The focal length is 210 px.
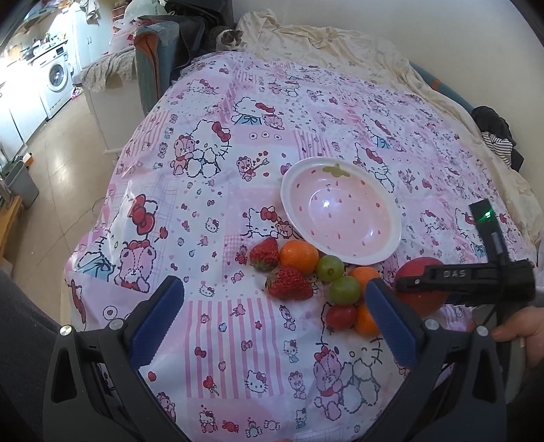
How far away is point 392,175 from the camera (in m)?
0.38

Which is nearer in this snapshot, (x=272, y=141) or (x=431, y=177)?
(x=272, y=141)

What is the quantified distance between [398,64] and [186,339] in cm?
171.1

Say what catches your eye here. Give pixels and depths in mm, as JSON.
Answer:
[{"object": "cream blanket", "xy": [324, 41], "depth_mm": 1002}, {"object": "apple", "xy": [410, 267], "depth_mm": 223}, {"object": "cherry tomato", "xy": [340, 315], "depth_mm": 199}, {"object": "cat", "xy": [229, 38], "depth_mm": 710}, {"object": "plate", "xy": [341, 217], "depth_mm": 317}]

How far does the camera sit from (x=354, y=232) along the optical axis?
0.997 ft

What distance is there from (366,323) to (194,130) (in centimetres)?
37.7

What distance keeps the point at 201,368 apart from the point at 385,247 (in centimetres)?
27.1

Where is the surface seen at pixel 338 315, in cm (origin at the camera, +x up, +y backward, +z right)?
(-9.9, -20.0, 6.9)

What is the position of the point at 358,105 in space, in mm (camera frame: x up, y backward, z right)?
(351, -542, 262)

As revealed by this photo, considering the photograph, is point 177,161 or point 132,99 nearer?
point 177,161

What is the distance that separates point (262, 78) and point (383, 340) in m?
0.68

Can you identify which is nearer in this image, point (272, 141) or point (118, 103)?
point (272, 141)

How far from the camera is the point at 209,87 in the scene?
0.39m

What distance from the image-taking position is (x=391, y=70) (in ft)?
3.26

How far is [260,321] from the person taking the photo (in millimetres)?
181

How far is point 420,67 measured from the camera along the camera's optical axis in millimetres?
925

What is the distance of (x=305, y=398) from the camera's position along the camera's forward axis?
0.14 m

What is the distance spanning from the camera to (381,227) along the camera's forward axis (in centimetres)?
31.1
